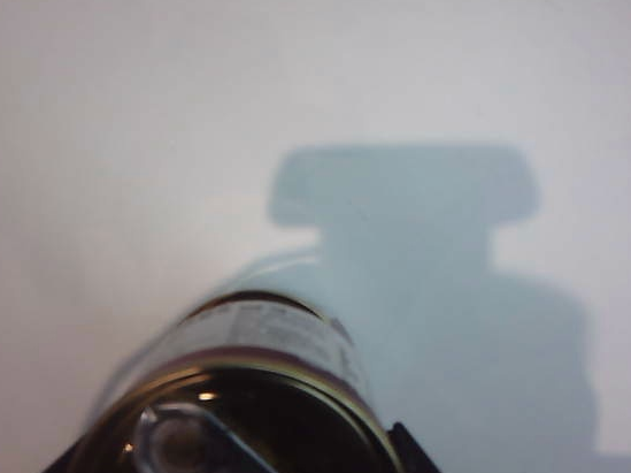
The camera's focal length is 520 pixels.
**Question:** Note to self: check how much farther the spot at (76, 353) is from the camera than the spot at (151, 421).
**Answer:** 10.9 cm.

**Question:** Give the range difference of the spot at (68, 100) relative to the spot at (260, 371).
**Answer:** 11.7 cm.

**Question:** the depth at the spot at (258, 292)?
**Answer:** 17.5 cm.

